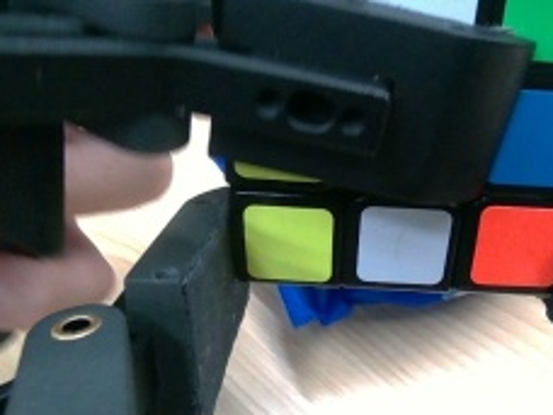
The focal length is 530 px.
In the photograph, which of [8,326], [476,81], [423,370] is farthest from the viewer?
[423,370]

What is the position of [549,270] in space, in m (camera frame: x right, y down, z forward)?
(0.045, 0.010, 0.082)

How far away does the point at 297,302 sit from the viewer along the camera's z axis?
0.21 m

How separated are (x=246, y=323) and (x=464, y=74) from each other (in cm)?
20.5

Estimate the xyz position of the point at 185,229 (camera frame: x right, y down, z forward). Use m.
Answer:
(-0.013, 0.003, 0.083)

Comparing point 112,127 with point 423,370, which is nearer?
point 112,127

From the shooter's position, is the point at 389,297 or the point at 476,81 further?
the point at 389,297

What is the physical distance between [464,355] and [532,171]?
0.512ft

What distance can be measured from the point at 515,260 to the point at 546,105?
0.03m

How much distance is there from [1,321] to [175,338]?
0.08 meters

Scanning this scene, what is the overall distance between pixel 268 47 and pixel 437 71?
0.066 feet

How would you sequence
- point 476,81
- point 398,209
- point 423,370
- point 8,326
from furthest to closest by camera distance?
point 423,370, point 8,326, point 398,209, point 476,81

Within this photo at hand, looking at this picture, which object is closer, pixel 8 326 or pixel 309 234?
pixel 309 234

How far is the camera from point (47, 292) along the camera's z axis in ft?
0.45

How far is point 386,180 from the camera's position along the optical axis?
0.220ft

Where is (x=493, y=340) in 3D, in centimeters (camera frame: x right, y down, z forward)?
(9.2, 5.6, 21.3)

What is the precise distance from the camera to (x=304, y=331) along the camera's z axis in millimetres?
238

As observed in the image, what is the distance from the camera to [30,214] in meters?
0.09

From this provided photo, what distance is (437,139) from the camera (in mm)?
62

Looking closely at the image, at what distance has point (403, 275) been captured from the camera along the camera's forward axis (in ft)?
0.28

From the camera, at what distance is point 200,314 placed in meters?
0.07

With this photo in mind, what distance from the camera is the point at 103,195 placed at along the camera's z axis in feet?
0.45

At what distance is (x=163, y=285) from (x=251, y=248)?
0.02m
